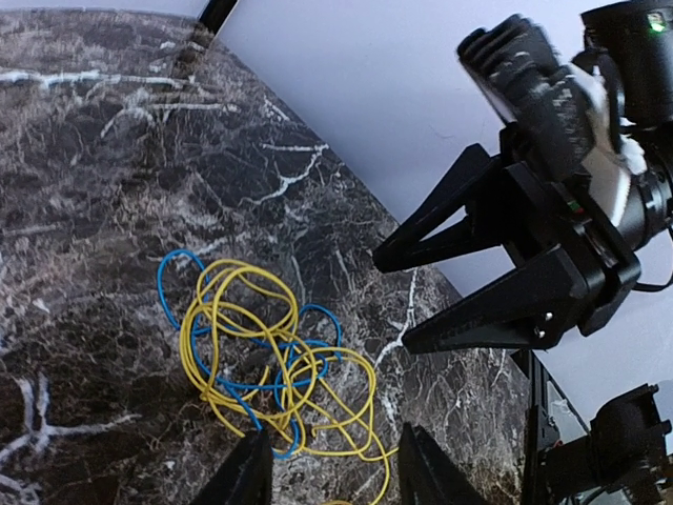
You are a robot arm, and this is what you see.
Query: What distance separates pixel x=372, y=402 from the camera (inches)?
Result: 9.2 inches
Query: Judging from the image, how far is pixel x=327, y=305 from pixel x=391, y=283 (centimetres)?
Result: 9.4 centimetres
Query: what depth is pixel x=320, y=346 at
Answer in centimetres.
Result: 23.5 centimetres
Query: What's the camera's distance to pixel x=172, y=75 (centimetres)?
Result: 31.0 centimetres
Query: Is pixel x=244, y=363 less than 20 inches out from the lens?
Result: yes
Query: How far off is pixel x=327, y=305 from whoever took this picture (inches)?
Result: 10.4 inches
